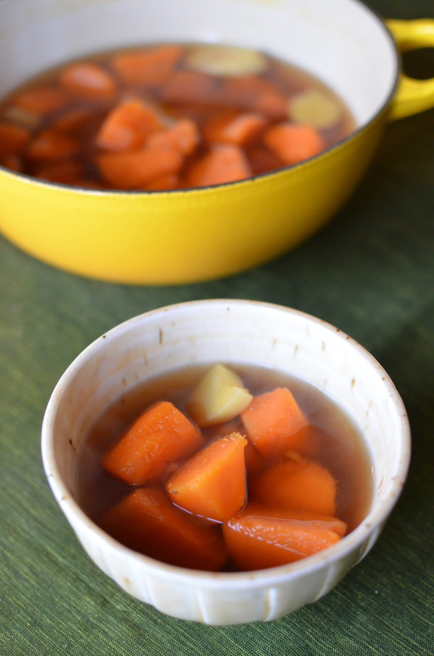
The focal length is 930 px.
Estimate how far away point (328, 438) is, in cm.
32.1
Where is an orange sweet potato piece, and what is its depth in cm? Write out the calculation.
Location: (277, 535)
Opposite edges: (225, 540), (345, 530)
Span in the image = √((345 - 225)² + (540 - 530)²) = 120 px
Real span ≈ 3.7 cm
Depth = focal length × real span / span in the image = 930 × 3.7 / 120 = 28.7 cm
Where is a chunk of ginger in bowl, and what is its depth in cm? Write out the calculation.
Location: (218, 397)
Opposite edges: (192, 418), (240, 379)
Span in the image = √((240 - 192)² + (418 - 379)²) = 62 px
Real span ≈ 2.2 cm
Depth = focal length × real span / span in the image = 930 × 2.2 / 62 = 33.0 cm
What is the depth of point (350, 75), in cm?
47.1
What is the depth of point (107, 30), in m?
0.511
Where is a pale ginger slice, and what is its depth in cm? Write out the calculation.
Location: (225, 60)
Opposite edges: (185, 56), (266, 64)
Span in the image = √((266 - 185)² + (64 - 56)²) = 81 px
Real span ≈ 4.3 cm
Depth = focal length × real span / span in the image = 930 × 4.3 / 81 = 49.4 cm
